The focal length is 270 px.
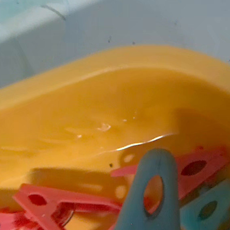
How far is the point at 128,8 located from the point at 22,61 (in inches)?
2.79

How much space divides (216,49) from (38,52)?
0.338 ft

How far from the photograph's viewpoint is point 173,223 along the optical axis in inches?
4.24

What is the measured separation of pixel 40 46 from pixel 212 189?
0.124 metres

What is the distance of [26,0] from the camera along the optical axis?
0.598 feet

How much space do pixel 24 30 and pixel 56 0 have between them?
1.02 inches

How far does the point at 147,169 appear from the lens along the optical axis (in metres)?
0.120

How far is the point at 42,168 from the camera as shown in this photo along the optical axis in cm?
15.6

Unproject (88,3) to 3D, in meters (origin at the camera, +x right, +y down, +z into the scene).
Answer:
(-0.013, -0.057, 0.163)

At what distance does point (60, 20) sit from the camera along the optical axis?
6.71 inches

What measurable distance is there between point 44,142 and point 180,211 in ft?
0.241

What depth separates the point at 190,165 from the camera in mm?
117

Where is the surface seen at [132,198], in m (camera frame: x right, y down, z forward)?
(0.008, 0.034, 0.118)

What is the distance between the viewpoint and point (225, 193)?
0.107 metres

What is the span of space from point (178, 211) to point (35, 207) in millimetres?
71

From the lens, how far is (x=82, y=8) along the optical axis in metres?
0.165

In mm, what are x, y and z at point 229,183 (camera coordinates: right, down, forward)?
(49, 27, 108)

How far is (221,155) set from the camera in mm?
111
